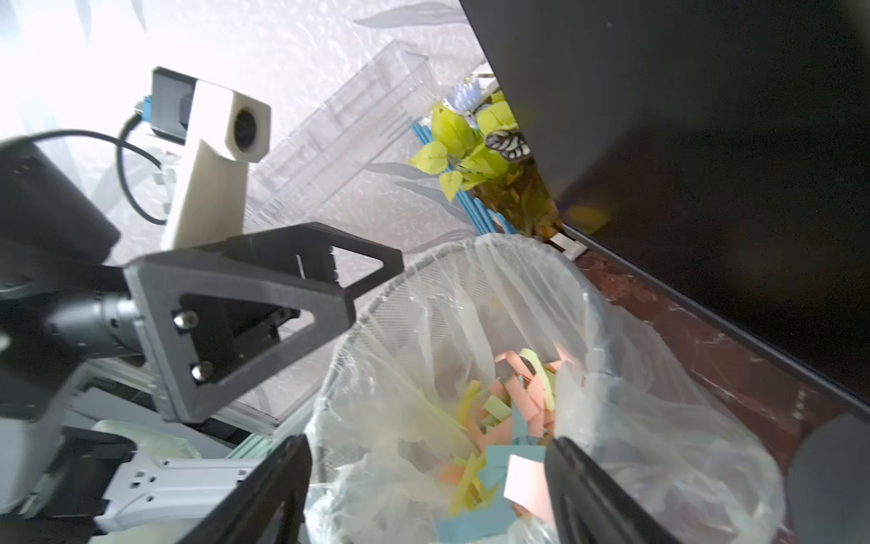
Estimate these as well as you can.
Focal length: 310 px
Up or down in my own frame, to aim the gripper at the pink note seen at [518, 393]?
Down
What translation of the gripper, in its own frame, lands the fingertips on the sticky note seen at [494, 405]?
Right by 8.3 centimeters, down by 21.4 centimeters, forward by 20.7 centimeters
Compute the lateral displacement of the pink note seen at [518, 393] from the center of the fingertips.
Right by 11.2 centimeters
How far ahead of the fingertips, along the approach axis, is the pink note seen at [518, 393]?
21.2 centimeters
